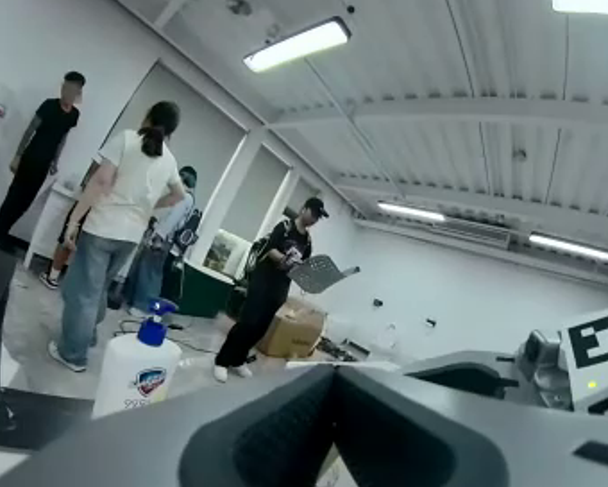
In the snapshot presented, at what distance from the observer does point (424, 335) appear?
407.0 cm

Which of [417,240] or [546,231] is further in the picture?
[417,240]

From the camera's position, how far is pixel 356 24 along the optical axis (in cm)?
171.8

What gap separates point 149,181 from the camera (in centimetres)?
136.1

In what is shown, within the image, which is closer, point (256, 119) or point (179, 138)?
point (179, 138)

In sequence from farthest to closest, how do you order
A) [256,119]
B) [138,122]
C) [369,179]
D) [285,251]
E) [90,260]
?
[369,179], [256,119], [138,122], [285,251], [90,260]

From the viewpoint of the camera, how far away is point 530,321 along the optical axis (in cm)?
315.5

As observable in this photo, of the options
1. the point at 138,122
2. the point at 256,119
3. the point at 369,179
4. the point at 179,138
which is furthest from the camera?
the point at 369,179

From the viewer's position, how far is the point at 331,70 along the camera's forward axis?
2.373 m

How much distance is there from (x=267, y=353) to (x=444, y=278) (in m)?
3.078

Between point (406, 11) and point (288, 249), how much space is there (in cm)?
188.0

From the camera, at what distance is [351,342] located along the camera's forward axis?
4.691 m

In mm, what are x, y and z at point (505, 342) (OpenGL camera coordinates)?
(2991, -1532, -3303)

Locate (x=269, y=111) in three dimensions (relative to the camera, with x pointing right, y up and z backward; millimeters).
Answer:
(-511, 1840, -3560)

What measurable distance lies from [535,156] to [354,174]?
2.828 metres

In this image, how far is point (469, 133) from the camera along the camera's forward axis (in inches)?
89.10

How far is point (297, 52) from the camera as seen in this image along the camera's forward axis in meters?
1.851

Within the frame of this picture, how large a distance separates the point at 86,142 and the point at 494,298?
18.771ft

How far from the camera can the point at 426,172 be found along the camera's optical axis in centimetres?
337.8

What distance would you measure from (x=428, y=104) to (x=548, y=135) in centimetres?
112.5

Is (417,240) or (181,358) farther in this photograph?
(417,240)

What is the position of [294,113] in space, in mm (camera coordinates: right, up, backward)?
(-150, 1719, -3370)

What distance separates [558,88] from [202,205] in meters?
3.996
